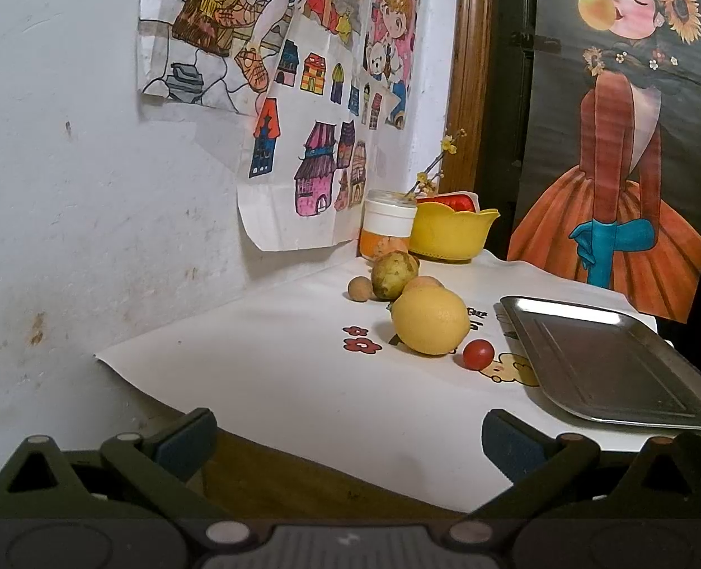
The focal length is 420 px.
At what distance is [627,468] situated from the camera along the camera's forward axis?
3.01 inches

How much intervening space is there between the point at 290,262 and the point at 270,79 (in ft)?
0.69

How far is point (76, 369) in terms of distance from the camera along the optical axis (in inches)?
9.16

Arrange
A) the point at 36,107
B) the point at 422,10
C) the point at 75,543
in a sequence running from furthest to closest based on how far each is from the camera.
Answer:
1. the point at 422,10
2. the point at 36,107
3. the point at 75,543

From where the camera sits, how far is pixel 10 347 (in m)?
0.18

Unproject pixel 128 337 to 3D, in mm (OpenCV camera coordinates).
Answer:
(-165, 37, 277)

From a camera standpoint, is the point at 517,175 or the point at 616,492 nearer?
the point at 616,492

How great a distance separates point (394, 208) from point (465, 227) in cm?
14.1

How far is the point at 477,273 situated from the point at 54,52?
25.71 inches

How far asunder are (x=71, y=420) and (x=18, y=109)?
0.20 metres

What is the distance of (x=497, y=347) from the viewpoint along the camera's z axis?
0.37m

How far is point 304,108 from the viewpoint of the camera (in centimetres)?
42.2

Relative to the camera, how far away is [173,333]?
0.965 feet

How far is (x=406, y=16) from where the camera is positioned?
2.173 feet

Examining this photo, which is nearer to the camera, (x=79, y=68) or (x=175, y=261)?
(x=79, y=68)

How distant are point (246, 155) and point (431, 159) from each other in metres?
0.60

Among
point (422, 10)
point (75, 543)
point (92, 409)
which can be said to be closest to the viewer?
point (75, 543)

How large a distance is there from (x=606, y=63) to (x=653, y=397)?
99.7 cm

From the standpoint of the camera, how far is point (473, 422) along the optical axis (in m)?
0.24

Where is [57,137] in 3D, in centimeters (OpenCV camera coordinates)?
(-17.2, -9.0, 19.0)

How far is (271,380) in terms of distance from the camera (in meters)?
0.26

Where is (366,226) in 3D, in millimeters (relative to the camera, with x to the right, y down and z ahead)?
(25, -93, 657)
